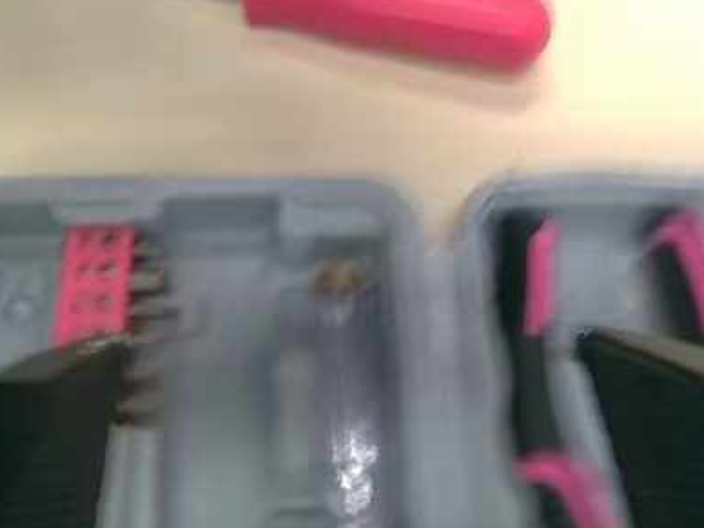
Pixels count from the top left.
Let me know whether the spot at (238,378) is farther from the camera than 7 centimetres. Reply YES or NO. YES.
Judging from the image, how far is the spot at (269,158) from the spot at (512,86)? approx 7.4 centimetres
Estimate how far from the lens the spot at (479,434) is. 15.4 centimetres or so.
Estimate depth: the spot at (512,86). About 21.3 centimetres from the camera.
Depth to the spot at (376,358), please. Around 16.4 centimetres.
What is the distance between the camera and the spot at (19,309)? 16.8 centimetres or so.
